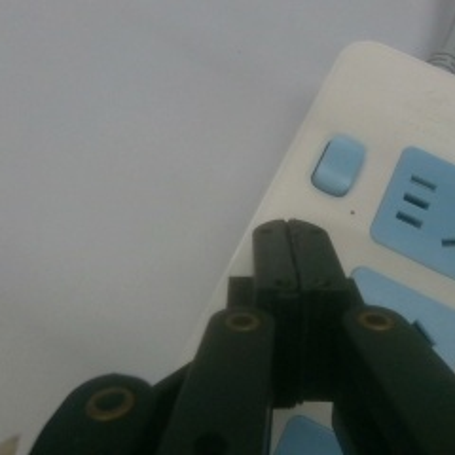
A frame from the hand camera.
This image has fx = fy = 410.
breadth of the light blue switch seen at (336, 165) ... 13 millimeters
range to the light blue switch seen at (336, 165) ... 126 millimeters
